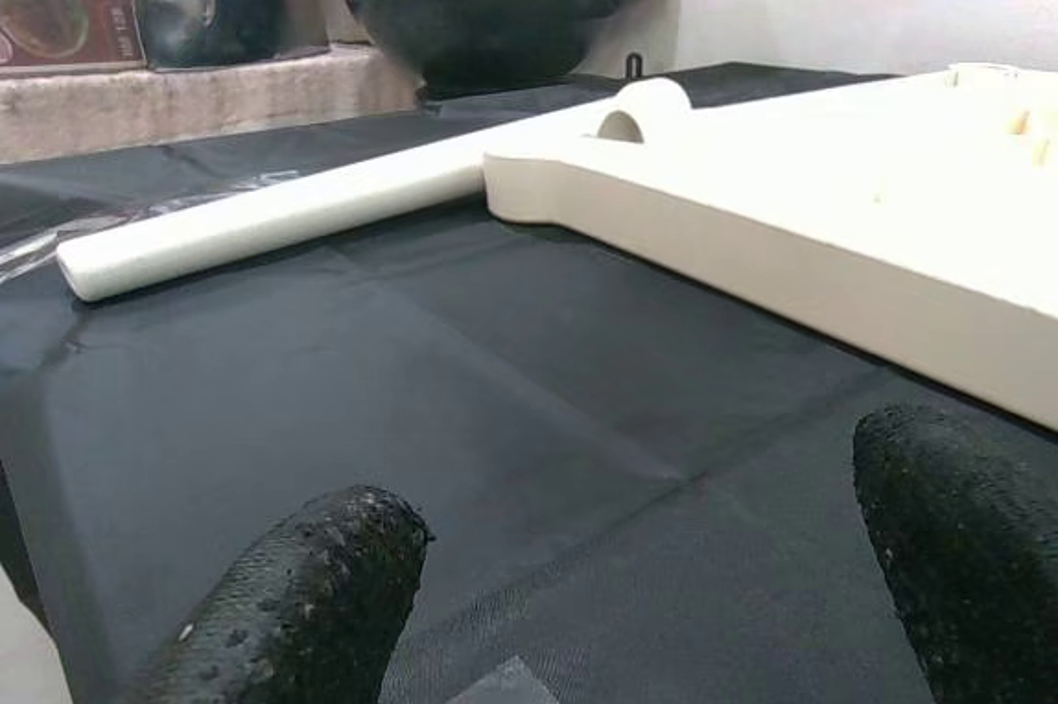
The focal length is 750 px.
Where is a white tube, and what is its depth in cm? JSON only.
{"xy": [144, 253], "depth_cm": 32.6}
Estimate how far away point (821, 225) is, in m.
0.30
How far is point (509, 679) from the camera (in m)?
0.15
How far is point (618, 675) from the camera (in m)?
0.15
